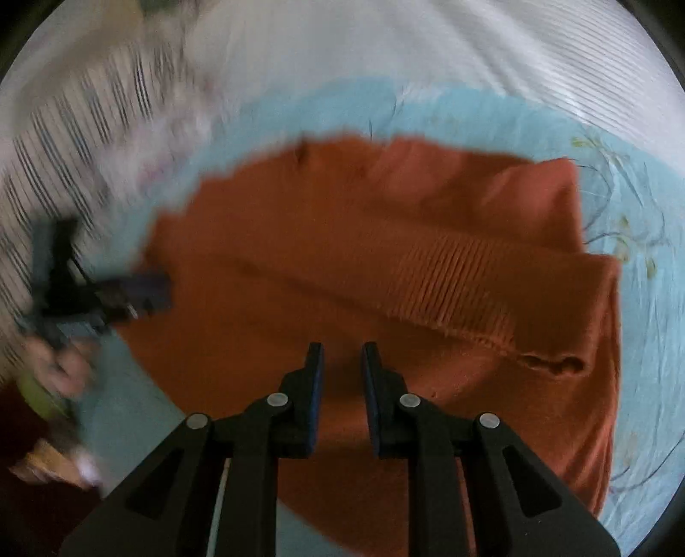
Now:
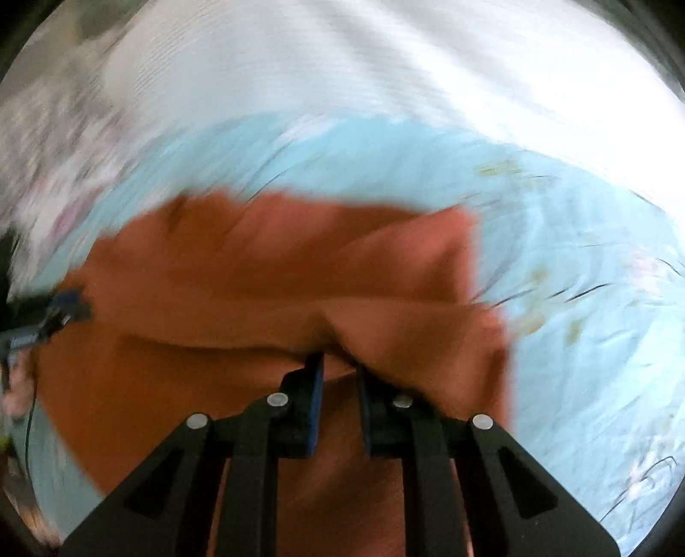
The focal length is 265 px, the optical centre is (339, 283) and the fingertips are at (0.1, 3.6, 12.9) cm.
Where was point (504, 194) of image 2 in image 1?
[594, 161]
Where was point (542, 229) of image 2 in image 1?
[624, 189]
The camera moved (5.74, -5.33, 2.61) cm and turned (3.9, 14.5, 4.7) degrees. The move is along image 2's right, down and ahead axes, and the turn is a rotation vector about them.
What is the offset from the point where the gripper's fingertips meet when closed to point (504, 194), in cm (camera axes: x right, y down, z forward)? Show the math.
Match in image 1: (594, 161)
Lens distortion: too large to triangulate
Estimated depth ≈ 19.8 cm
Right of the camera ≈ 15.1 cm
Down from the camera ≈ -8.1 cm
From the fingertips = (right, down, depth) - fingertips = (15.1, -8.1, 19.8) - (0.1, 3.6, 12.9) = (15.0, -11.7, 6.9) cm
Between the fingers? no
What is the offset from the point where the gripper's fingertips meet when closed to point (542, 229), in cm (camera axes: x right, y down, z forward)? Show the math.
Match in image 1: (624, 189)
Lens distortion: too large to triangulate
Estimated depth ≈ 16.8 cm
Right of the camera ≈ 16.8 cm
Down from the camera ≈ -4.4 cm
From the fingertips = (right, down, depth) - fingertips = (16.8, -4.4, 16.8) - (0.1, 3.6, 12.9) = (16.7, -8.0, 3.9) cm
Between the fingers? no
